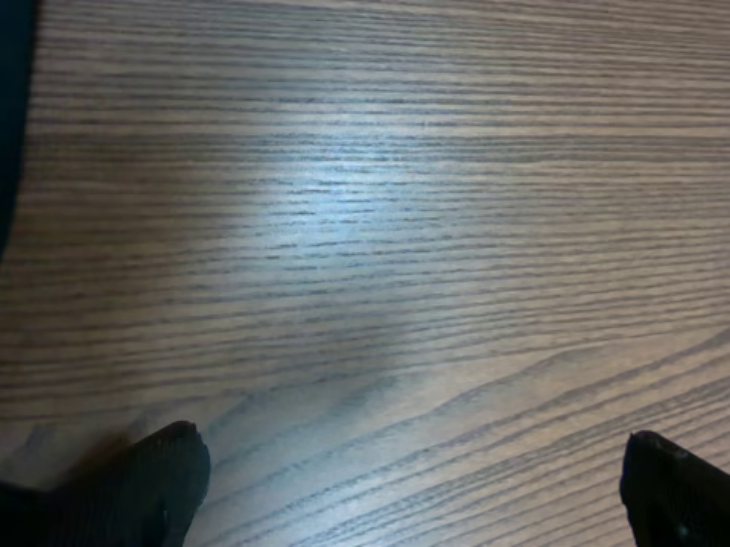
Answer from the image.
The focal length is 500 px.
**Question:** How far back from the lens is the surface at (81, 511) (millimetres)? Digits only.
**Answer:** 66

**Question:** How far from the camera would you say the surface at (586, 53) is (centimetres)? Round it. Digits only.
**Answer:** 19

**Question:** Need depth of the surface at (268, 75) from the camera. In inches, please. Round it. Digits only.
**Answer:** 7

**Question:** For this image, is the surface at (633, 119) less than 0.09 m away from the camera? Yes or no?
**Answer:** No.

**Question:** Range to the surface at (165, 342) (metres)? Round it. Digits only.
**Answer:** 0.17

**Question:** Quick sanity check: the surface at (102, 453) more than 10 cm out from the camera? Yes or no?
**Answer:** Yes.

